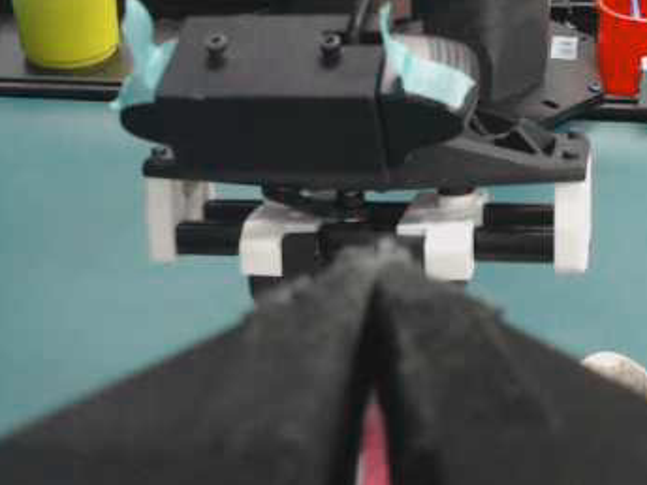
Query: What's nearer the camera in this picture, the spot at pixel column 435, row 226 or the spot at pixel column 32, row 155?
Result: the spot at pixel column 435, row 226
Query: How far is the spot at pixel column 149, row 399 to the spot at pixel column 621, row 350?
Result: 52.8 cm
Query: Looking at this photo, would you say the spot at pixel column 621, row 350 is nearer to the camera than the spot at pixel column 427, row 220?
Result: no
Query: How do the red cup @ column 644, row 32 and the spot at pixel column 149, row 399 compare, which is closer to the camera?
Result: the spot at pixel column 149, row 399
